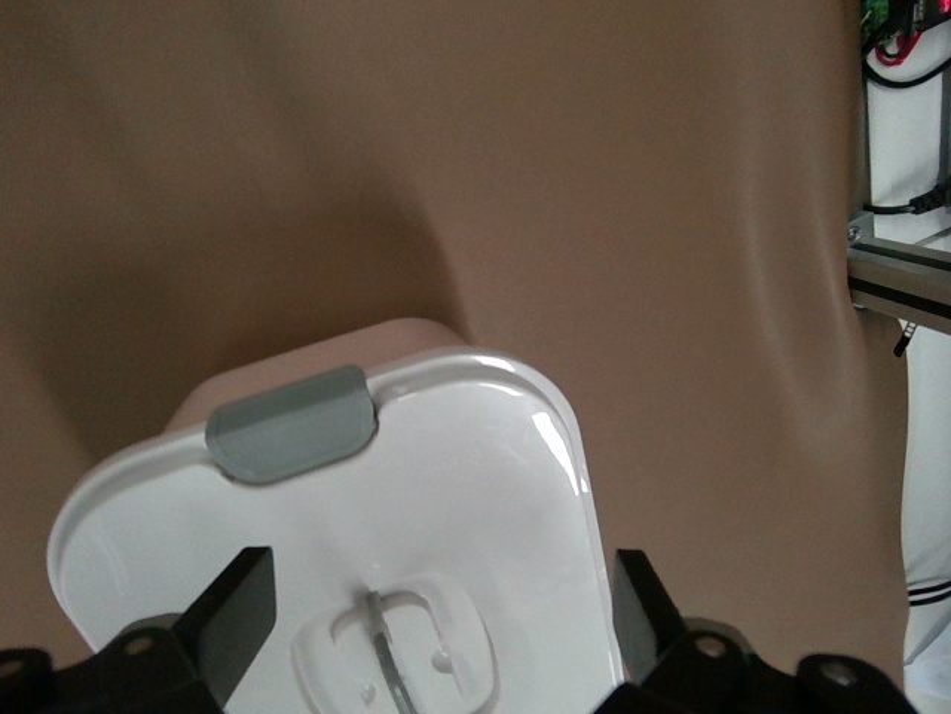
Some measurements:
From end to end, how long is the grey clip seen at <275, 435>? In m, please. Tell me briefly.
around 0.063 meters

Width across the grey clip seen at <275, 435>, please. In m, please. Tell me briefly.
About 0.035 meters.

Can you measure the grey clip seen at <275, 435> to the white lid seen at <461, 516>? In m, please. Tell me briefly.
Straight line: 0.093 meters.

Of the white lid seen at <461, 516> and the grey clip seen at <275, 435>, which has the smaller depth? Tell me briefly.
The grey clip is closer.

